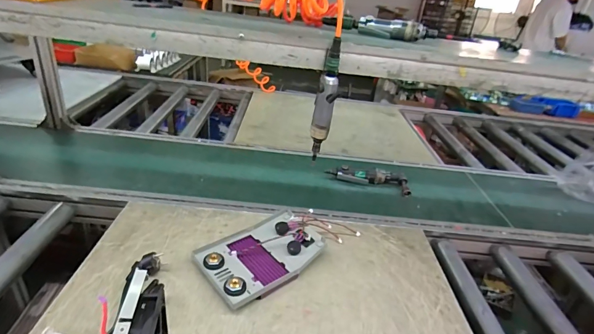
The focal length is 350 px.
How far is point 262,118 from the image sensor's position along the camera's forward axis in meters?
1.392

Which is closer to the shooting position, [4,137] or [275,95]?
[4,137]

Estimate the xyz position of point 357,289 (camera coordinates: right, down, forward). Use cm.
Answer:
(11.3, 23.2, 66.2)

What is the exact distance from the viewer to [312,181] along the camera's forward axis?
0.987 metres

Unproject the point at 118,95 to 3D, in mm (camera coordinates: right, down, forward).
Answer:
(-857, -342, 1686)

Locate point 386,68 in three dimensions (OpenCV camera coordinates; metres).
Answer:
(0.181, -0.200, 0.709)

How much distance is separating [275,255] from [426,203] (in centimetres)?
48.5

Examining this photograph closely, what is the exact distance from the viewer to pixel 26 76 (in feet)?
4.599

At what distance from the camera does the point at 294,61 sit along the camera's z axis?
0.707m

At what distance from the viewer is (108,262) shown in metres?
0.657

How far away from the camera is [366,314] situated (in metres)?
0.616

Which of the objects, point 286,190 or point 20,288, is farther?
point 20,288

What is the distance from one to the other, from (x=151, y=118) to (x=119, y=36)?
643mm

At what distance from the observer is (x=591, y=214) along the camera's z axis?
1.044m

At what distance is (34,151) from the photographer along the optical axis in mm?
1076

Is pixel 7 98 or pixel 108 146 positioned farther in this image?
pixel 7 98

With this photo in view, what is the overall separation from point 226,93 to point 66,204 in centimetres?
99.6

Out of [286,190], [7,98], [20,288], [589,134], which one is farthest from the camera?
[589,134]

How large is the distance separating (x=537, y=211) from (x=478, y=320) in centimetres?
52.3

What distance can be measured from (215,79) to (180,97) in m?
1.169

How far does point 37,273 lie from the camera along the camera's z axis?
56.50 inches

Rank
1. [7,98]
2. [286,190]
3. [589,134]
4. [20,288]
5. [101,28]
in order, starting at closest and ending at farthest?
[101,28] < [286,190] < [20,288] < [7,98] < [589,134]

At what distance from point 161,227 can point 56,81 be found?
653 mm
